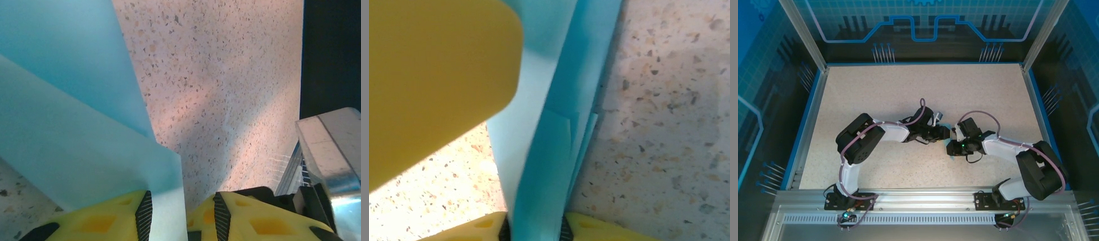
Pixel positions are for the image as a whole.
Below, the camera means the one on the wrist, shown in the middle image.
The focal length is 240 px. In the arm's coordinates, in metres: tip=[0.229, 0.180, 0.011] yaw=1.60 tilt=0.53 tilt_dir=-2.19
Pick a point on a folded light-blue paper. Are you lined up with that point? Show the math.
Folded light-blue paper: pixel (546, 75)
Where the gripper would land: (535, 223)
Offset right in the picture ≈ 0.006 m
Offset up in the picture ≈ 0.055 m
Picture right, in the arm's axes = (cos(yaw), sin(yaw)) = (cos(1.60), sin(1.60)) = (-0.029, 1.000)
Picture up, in the arm's axes = (-sin(yaw), cos(yaw)) = (-1.000, -0.029)
Move = offset right · picture right + offset up · picture up = 0.006 · (-0.029, 1.000) + 0.055 · (-1.000, -0.029) = (-0.055, 0.004) m
Goal = tip + move = (0.229, 0.180) + (-0.055, 0.004) = (0.174, 0.184) m
Length of the move = √((-0.055)² + 0.004²) = 0.055 m
Lined up (within 0.02 m)? 0.055 ≥ 0.02, so no
